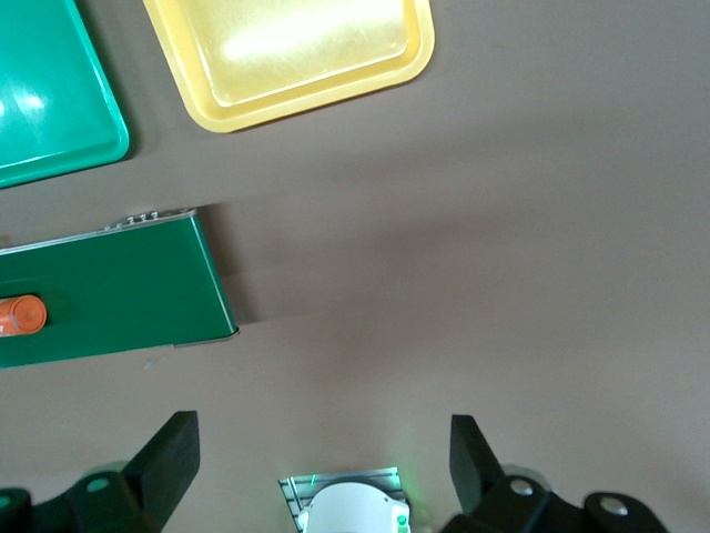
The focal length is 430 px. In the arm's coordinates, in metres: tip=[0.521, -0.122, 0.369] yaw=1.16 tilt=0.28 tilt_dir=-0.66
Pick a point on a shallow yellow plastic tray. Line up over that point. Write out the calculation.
Shallow yellow plastic tray: at (252, 61)
Where the gripper would land: (367, 201)
Gap right in the image ≈ -0.122 m
Gap up in the image ≈ 0.152 m
Image right, in the arm's axes = (cos(yaw), sin(yaw)) = (cos(1.16), sin(1.16)) = (0.399, 0.917)
Image up, in the arm's axes = (-sin(yaw), cos(yaw)) = (-0.917, 0.399)
Move = gap right * image right + gap up * image up = -0.122 * (0.399, 0.917) + 0.152 * (-0.917, 0.399) = (-0.188, -0.051) m
Goal = tip + move = (0.521, -0.122) + (-0.188, -0.051) = (0.333, -0.173) m
Length of the move = sqrt((-0.188)^2 + (-0.051)^2) = 0.195 m
Lined up before moving (within 0.02 m)? 0.195 >= 0.02, so no
